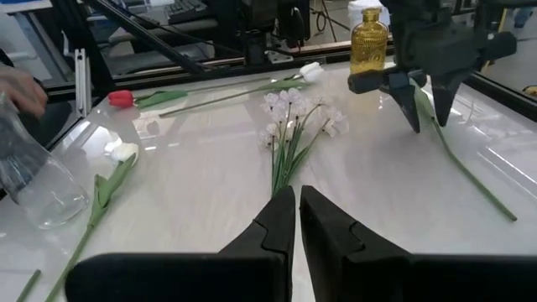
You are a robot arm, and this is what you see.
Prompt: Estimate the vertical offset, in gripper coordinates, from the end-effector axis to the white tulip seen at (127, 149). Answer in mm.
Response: Down 72 mm

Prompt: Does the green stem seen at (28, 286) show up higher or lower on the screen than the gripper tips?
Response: Lower

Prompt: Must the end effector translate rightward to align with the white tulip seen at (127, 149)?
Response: No

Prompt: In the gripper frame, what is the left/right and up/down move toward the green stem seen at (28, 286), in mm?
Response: Left 233 mm, down 144 mm

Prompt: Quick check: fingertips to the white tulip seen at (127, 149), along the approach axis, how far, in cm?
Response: 25.7 cm

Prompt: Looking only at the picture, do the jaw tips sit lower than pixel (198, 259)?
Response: No

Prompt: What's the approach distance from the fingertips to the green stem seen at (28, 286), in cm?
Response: 9.0 cm

